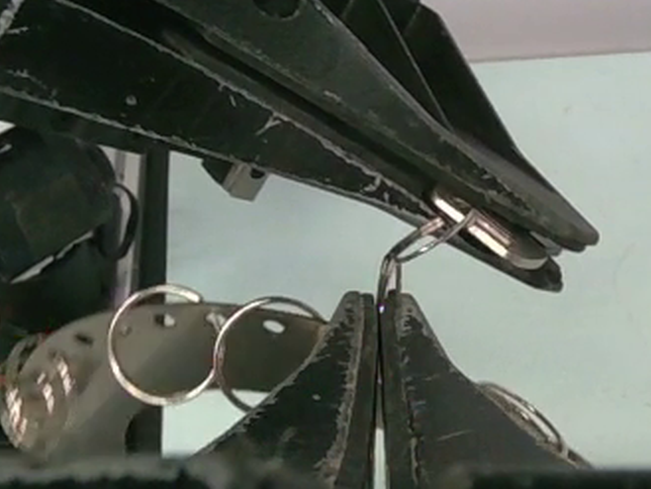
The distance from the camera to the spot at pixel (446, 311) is 22.2 inches.
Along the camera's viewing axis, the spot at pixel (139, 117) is 6.6 inches out.
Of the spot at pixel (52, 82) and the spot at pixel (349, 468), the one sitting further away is the spot at pixel (52, 82).
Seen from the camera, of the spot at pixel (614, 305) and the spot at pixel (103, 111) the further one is the spot at pixel (614, 305).
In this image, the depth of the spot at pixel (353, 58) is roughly 6.5 inches.
